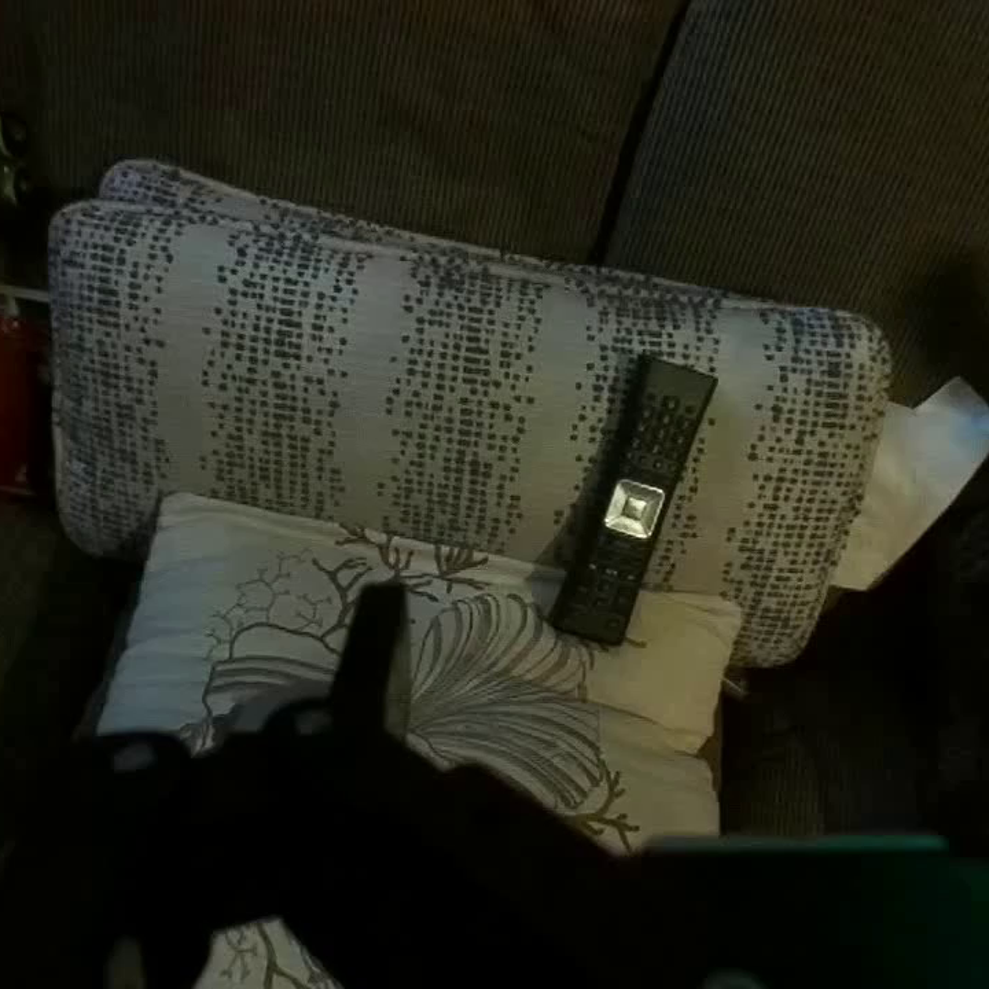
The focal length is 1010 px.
(1) Along the camera axes (x right, y down, z forward), how far is the remote control from the camera in each direction? Give signed values in inches.
Solution: (3.2, 1.2, 25.7)
